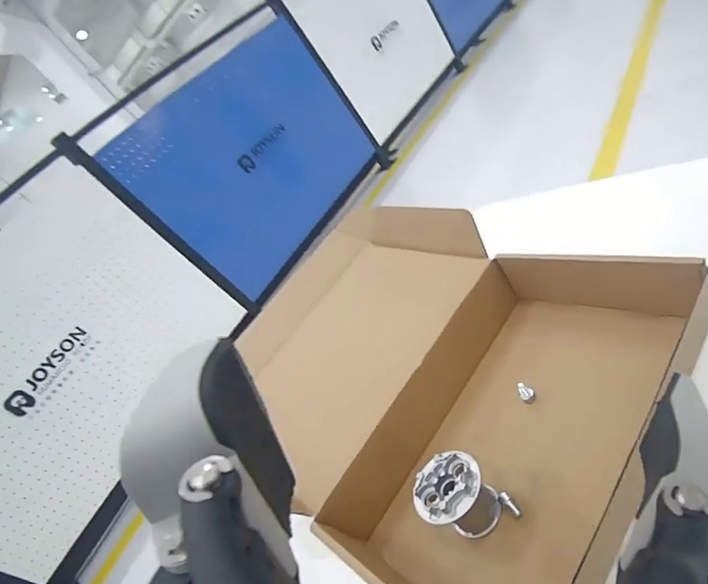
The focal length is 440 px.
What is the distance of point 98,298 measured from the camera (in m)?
1.831

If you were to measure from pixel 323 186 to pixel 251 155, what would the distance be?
396mm

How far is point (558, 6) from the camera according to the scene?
3107 millimetres

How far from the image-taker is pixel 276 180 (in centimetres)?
232.1

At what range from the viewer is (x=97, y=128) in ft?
6.283

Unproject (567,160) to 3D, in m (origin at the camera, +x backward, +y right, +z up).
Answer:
(-1.730, 0.863, 0.546)

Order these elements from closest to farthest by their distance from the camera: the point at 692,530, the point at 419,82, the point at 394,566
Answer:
the point at 692,530 < the point at 394,566 < the point at 419,82

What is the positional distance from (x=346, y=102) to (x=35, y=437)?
2166 mm

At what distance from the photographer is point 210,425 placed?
0.294 feet

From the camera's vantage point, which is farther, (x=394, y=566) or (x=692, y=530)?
(x=394, y=566)

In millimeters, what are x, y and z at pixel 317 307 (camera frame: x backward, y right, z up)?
(-547, -43, -20)

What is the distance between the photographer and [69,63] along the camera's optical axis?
410.7cm

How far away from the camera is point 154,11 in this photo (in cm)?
418.4

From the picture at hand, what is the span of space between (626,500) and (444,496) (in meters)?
0.124

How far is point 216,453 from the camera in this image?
0.287ft

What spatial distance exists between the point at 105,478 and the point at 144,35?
3891 millimetres

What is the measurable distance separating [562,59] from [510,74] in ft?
1.107

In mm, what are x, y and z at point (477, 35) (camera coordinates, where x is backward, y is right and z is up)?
(-3460, 944, 1969)

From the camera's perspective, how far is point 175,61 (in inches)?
83.51

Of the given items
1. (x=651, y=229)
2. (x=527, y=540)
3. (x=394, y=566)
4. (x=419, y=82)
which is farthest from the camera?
(x=419, y=82)

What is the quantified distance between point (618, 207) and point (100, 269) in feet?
6.148

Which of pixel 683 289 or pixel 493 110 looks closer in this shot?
pixel 683 289

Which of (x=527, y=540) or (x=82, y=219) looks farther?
(x=82, y=219)
